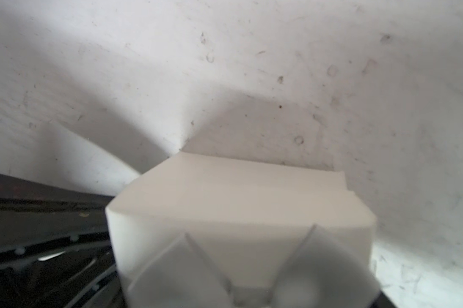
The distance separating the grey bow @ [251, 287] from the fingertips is 2.3 cm.
